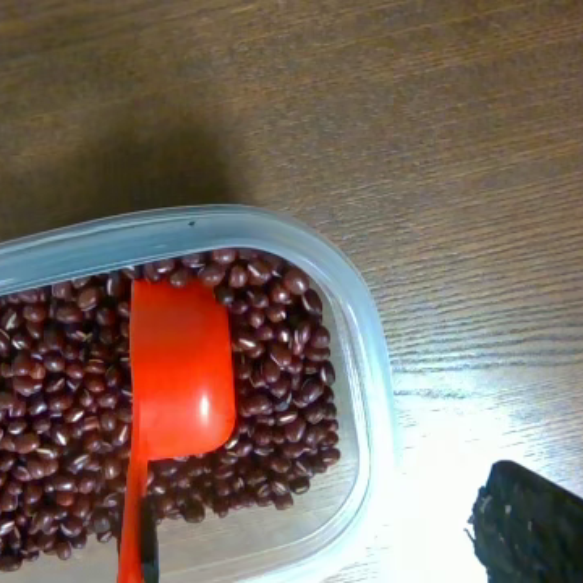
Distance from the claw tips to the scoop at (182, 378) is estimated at 5.2 centimeters.
